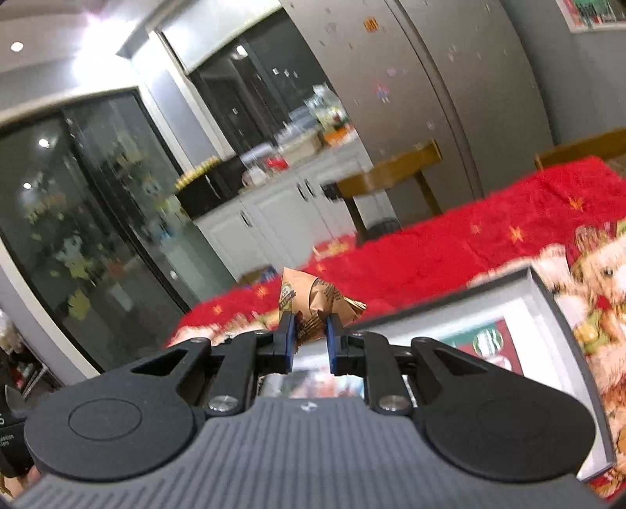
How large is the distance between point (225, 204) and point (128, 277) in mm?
836

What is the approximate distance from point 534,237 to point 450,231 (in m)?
0.145

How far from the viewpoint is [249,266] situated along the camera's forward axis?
2.205 metres

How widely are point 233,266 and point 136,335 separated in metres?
0.955

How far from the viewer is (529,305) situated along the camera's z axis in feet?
0.757

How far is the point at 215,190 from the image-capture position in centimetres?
192.0

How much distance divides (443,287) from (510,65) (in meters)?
1.231

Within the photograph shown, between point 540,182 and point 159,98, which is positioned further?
point 159,98

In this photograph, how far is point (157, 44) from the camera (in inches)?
68.60

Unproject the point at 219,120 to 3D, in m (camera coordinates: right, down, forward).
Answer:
(-0.748, -1.057, 2.158)

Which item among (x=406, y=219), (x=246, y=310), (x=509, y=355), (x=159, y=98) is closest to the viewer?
(x=509, y=355)

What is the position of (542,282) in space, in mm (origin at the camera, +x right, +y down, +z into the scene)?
(218, 31, 208)

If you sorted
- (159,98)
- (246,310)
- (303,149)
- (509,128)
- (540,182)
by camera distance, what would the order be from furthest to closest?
(159,98)
(303,149)
(509,128)
(246,310)
(540,182)

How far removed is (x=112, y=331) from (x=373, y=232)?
1.693 m

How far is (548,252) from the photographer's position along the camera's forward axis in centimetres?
26.5

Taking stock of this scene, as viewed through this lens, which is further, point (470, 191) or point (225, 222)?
point (225, 222)

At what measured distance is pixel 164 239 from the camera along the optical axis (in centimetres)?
196.7

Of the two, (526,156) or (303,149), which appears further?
(303,149)

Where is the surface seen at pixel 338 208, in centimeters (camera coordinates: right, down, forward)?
(17.3, -25.1, 180.4)

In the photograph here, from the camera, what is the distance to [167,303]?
182.5 centimetres

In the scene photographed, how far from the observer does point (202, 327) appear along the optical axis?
0.586m

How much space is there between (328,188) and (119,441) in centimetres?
109.6

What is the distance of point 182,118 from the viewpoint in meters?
2.097
